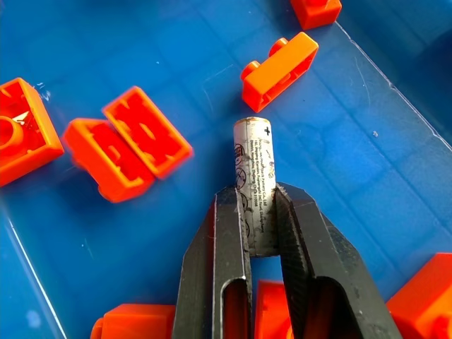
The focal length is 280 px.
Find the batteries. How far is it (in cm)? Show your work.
Location: (253, 166)
Opposite edges: (252, 117), (259, 255)
Span in pixels = sqrt((259 - 252)^2 + (255 - 117)^2) = 138 px
True span: about 4.8 cm
Depth = focal length * true span / span in pixels = 280 * 4.8 / 138 = 9.7 cm
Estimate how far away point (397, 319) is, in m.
0.088
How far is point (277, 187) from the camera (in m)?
0.093
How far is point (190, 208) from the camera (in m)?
0.109
